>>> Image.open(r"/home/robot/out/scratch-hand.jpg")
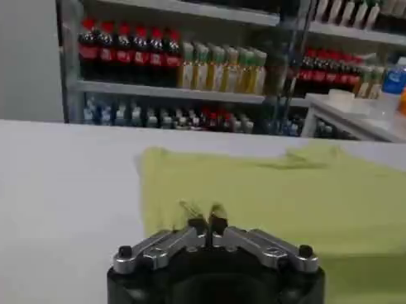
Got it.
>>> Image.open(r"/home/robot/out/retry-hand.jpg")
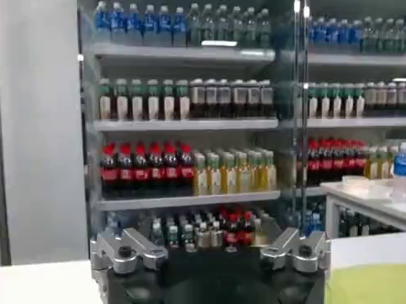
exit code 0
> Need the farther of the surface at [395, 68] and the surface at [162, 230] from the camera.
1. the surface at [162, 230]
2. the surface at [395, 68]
2
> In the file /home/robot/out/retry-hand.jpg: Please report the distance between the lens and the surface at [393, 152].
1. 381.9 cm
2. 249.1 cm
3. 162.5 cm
3
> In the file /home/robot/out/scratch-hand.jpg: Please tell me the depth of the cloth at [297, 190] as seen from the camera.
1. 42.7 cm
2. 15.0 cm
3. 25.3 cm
1
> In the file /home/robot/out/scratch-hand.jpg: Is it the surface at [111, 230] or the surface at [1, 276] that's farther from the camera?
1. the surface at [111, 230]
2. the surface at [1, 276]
1
